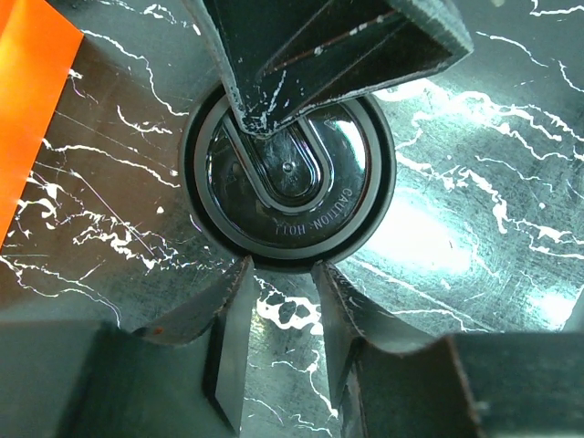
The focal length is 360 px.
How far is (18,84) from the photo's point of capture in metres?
0.198

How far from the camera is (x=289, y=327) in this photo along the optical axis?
0.246 m

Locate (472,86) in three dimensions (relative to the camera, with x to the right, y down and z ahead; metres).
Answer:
(0.122, -0.093, 0.241)

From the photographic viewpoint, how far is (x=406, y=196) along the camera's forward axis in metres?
0.244

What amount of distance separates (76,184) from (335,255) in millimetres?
192

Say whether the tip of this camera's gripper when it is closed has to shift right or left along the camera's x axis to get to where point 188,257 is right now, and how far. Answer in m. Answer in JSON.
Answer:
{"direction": "left", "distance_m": 0.070}

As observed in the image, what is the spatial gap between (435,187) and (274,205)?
0.482ft

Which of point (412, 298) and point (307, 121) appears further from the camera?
point (412, 298)

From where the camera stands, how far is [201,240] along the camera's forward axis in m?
0.242

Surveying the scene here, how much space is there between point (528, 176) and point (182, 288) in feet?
0.827

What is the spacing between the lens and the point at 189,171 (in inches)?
5.59

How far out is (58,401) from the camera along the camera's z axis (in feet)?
0.097

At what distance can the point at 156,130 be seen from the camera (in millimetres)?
238

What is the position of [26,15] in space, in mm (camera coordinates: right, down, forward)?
(-145, -112, 192)

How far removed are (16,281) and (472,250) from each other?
0.314 m

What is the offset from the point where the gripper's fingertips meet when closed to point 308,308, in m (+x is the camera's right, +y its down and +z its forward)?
(0.013, 0.040, 0.096)

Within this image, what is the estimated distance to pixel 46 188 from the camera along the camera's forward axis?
238 mm

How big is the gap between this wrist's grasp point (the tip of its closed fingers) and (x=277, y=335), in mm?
113

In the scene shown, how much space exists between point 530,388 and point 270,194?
0.118 metres

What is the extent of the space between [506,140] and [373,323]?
222 millimetres

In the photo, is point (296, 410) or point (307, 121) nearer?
point (307, 121)

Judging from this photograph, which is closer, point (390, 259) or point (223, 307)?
point (223, 307)

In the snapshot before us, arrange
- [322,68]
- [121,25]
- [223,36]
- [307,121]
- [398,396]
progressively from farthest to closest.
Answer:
1. [121,25]
2. [307,121]
3. [322,68]
4. [223,36]
5. [398,396]

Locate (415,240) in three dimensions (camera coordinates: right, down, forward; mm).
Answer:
(84, 13, 245)

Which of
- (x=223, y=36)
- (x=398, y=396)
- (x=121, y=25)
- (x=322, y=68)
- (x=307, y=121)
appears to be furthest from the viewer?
(x=121, y=25)

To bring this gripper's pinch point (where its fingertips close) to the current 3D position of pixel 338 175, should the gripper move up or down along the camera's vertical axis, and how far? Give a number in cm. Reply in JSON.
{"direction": "up", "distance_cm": 3.8}

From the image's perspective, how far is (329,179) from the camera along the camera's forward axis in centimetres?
14.3
